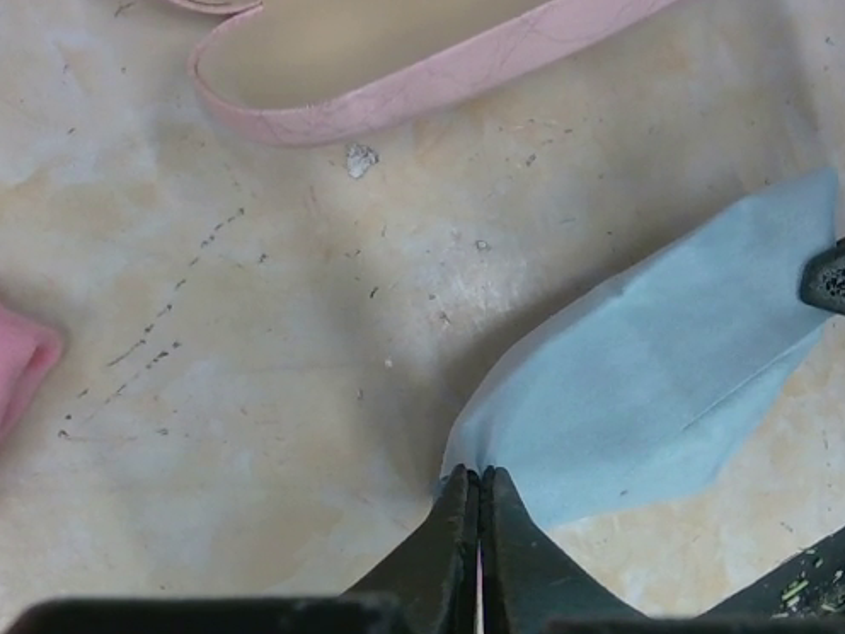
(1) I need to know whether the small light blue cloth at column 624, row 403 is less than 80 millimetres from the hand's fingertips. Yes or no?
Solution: yes
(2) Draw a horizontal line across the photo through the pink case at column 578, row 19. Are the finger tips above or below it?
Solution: below
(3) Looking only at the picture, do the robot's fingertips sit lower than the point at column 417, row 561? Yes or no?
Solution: no
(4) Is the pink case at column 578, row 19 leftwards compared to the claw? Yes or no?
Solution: no
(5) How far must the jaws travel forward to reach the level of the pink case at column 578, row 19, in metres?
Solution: 0.064 metres
